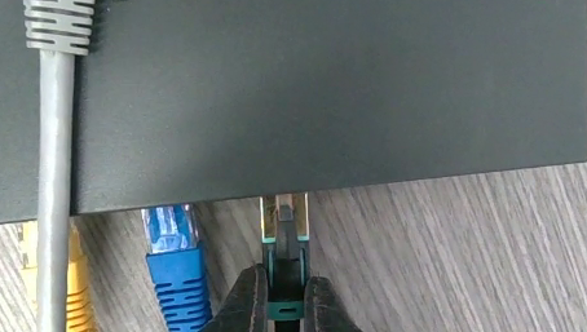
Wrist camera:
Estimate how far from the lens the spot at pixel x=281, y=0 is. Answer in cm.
12.0 centimeters
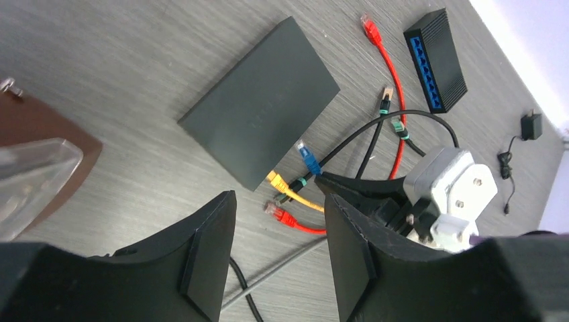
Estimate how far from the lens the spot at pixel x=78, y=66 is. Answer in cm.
23.4 centimeters
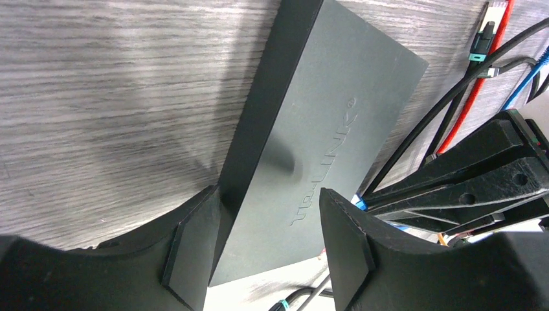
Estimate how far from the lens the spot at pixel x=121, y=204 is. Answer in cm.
13.1 centimeters
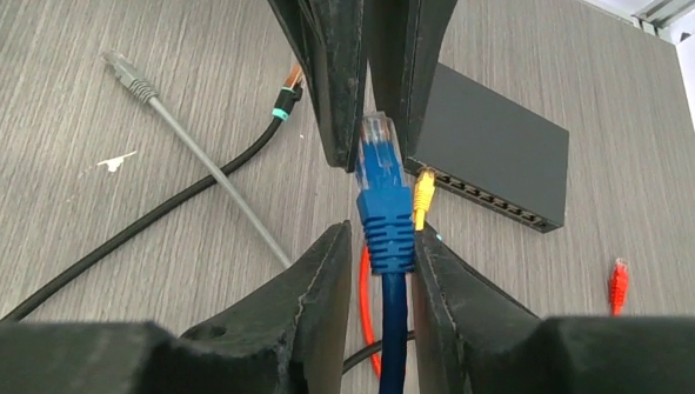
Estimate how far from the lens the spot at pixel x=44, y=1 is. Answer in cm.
34.7 centimeters
